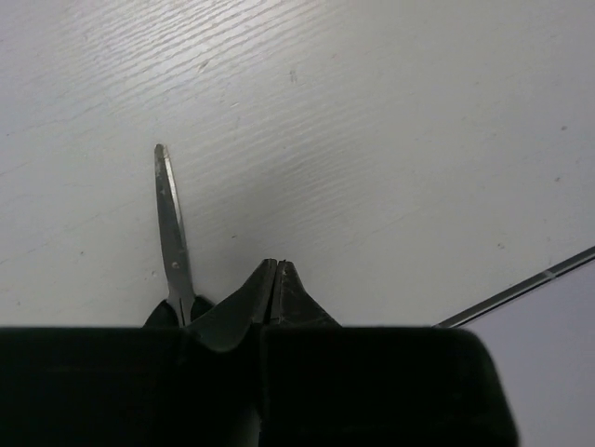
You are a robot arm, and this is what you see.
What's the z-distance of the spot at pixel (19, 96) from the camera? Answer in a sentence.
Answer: The depth of the spot at pixel (19, 96) is 18.5 centimetres.
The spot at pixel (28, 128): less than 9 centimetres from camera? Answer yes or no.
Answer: No
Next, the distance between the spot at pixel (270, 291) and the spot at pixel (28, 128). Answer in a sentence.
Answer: The actual distance between the spot at pixel (270, 291) and the spot at pixel (28, 128) is close to 17.1 centimetres.
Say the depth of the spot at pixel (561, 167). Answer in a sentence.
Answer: In camera coordinates, the spot at pixel (561, 167) has a depth of 25.2 centimetres.
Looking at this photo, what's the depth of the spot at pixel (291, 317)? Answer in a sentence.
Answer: The camera is separated from the spot at pixel (291, 317) by 8.7 centimetres.
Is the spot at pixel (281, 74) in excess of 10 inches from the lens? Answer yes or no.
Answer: No
